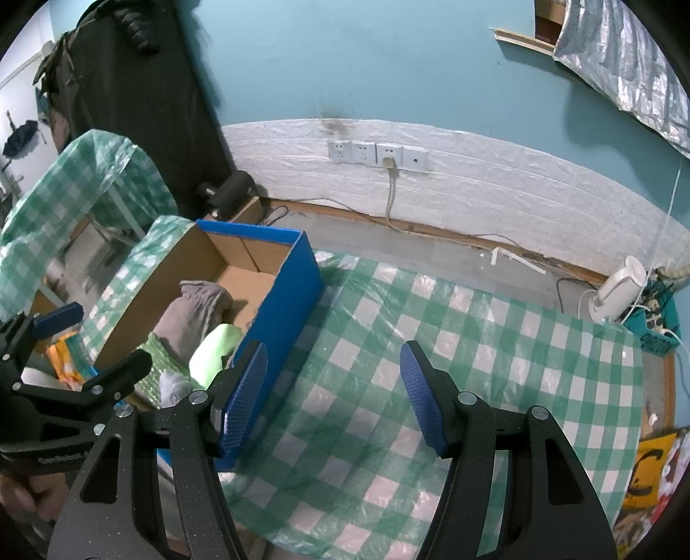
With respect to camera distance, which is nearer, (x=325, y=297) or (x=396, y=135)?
(x=325, y=297)

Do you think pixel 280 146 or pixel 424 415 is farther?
pixel 280 146

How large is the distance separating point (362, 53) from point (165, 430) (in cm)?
80.5

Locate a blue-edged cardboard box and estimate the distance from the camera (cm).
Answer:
(298, 293), 32.8 cm

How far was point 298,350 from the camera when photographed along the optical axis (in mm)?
339

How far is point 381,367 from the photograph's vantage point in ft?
1.04

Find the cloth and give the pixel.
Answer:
[388, 388]

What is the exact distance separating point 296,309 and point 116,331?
0.27 metres

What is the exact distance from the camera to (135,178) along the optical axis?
1.771 feet

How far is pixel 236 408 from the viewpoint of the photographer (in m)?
0.08

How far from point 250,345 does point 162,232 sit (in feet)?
1.98

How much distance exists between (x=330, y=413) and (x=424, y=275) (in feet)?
0.74

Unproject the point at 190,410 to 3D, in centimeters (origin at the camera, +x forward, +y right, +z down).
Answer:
(6.8, -4.5, 4.2)

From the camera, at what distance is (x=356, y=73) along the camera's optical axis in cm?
57.6

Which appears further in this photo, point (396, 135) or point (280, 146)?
point (280, 146)

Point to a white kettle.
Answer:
(617, 289)

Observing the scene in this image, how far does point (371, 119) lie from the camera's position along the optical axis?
2.232 feet

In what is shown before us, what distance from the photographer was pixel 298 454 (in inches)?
10.00

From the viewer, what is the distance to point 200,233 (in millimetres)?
412

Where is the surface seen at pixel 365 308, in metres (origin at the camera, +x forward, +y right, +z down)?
(0.359, 0.043, 0.040)
